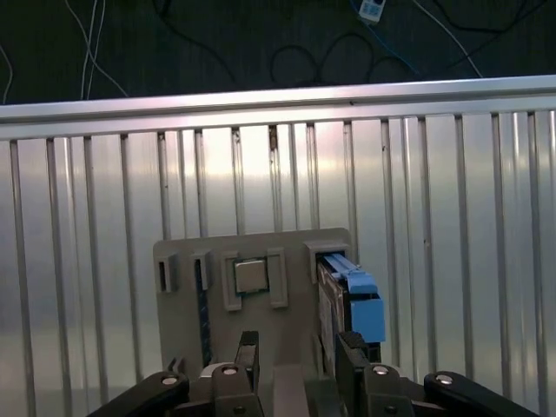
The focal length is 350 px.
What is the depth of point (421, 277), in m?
0.37
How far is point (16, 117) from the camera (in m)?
0.36
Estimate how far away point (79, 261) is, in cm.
36.7
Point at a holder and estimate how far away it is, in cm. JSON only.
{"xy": [183, 252], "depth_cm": 35.9}
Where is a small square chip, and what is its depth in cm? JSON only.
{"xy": [253, 276], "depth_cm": 35.1}
